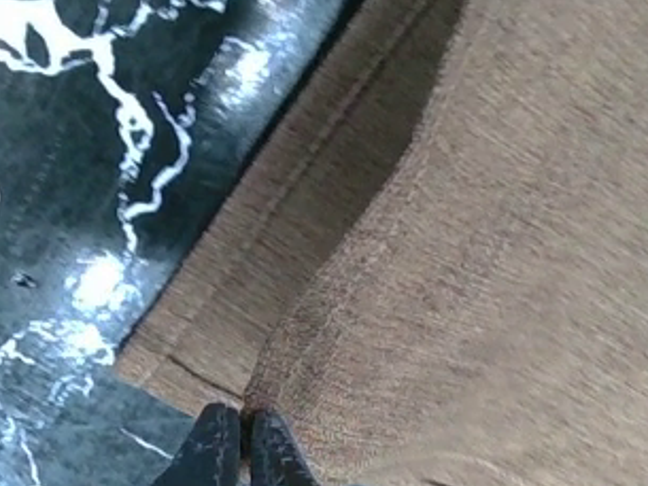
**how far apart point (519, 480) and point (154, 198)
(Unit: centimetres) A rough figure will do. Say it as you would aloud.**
thirteen centimetres

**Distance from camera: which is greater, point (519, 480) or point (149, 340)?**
point (519, 480)

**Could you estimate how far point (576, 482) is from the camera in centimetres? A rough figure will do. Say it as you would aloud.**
twenty-three centimetres

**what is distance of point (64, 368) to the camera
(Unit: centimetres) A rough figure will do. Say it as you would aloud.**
eighteen centimetres

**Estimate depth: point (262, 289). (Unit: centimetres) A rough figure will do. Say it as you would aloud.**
eighteen centimetres

